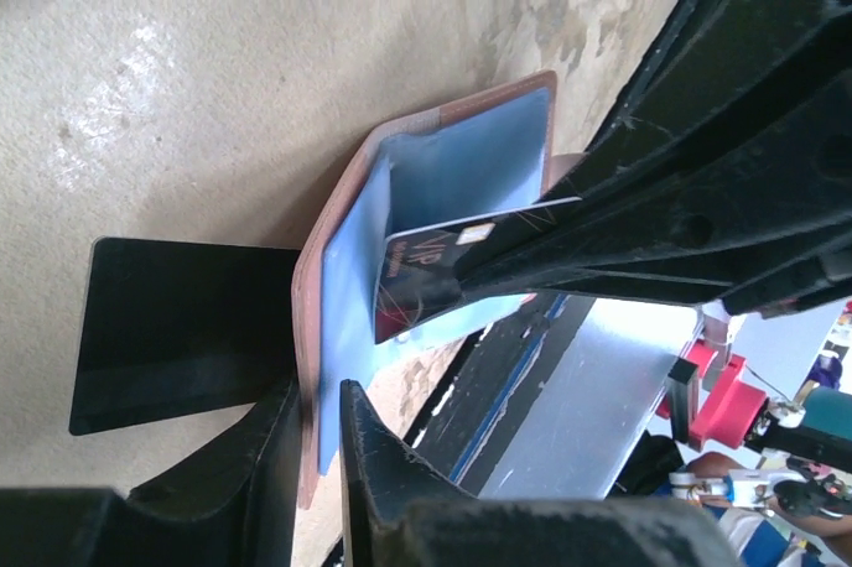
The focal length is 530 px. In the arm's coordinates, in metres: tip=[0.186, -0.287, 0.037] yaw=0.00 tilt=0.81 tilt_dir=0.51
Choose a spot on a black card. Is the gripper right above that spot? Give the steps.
Black card: at (185, 352)
Spot straight below the gripper: (256, 343)
Gap right in the picture ≈ -0.023 m
Gap up in the picture ≈ 0.007 m
Picture right, in the arm's axes = (cos(yaw), sin(yaw)) = (cos(0.00), sin(0.00)) = (1.000, 0.000)
Picture up, in the arm's axes = (-sin(yaw), cos(yaw)) = (0.000, 1.000)
Move = gap right · picture right + gap up · picture up = -0.023 · (1.000, 0.000) + 0.007 · (0.000, 1.000) = (-0.023, 0.007) m
New position = tip + move = (0.186, -0.287) + (-0.023, 0.007) = (0.163, -0.280) m
Distance to move = √((-0.023)² + 0.007²) = 0.024 m
Lined up (within 0.02 m)? 0.024 ≥ 0.02, so no
